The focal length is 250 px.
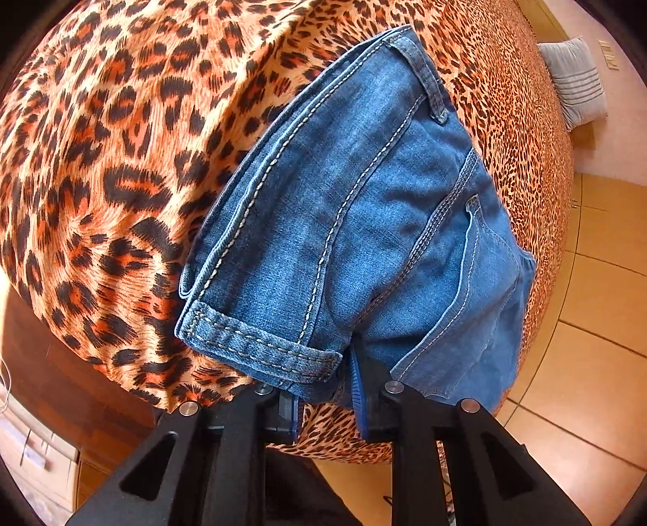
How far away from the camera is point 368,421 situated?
6.7cm

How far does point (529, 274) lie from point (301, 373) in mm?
329

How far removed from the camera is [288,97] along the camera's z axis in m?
0.09

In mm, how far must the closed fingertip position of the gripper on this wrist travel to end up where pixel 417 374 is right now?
66

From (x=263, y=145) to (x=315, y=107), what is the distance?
0.03 m

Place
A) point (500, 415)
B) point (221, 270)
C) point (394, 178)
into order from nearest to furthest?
point (221, 270) < point (394, 178) < point (500, 415)

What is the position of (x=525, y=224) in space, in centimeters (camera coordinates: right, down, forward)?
(29.2, -7.5, 27.4)

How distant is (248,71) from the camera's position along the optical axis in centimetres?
7.2

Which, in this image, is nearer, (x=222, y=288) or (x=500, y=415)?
(x=222, y=288)

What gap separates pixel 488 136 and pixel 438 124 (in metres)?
0.15

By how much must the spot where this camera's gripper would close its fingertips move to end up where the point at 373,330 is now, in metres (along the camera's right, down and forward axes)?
(0.022, -0.009, -0.016)

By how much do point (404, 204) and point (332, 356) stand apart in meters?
0.07

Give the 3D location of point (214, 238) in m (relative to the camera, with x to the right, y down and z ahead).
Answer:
(-0.045, -0.015, 0.092)

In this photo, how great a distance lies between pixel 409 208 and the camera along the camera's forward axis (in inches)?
4.07

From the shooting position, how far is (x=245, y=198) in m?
0.07

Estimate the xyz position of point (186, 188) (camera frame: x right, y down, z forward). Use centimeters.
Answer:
(-5.2, -3.2, 7.8)

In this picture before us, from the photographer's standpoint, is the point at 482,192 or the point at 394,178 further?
the point at 482,192

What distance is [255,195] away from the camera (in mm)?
72

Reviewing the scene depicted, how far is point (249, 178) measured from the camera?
0.09 m

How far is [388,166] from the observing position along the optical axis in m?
0.10

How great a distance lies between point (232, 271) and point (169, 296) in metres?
0.04

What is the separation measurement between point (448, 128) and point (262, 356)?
0.14 metres

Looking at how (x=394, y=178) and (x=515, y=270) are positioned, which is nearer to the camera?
(x=394, y=178)

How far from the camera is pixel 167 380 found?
95 millimetres

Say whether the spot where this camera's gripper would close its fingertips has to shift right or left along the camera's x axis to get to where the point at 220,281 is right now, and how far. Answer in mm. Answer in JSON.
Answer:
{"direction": "left", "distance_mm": 32}

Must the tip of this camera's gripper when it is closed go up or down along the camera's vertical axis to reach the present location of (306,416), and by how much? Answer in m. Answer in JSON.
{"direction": "down", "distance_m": 0.057}

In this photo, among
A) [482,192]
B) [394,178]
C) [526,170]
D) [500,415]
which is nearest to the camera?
[394,178]
